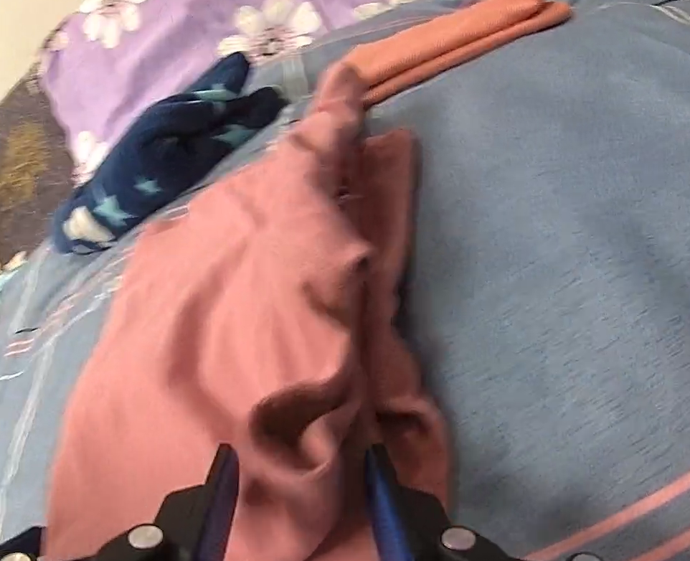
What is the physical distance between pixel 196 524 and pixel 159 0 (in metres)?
1.12

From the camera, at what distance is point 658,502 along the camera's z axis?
0.265 feet

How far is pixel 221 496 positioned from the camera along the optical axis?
0.09m

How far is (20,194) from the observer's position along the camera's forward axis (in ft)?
3.35

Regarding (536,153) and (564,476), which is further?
(536,153)

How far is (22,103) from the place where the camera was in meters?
0.95

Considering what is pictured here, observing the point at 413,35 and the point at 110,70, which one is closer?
the point at 413,35

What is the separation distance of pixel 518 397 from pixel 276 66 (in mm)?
605

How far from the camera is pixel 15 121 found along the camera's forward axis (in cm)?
96.3

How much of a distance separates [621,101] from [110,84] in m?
1.10

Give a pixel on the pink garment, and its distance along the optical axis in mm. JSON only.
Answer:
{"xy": [224, 333], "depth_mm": 181}

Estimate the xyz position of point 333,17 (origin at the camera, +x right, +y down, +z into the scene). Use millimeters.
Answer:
(-10, -549, 794)

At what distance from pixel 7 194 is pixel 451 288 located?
54.46 inches

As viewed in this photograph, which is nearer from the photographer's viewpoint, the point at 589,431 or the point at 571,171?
the point at 589,431

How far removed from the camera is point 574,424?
0.353 ft

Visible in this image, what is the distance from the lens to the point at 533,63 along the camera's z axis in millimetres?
227

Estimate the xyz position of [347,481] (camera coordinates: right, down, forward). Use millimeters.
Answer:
(2, 59, 119)

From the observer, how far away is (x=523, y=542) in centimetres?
9.5
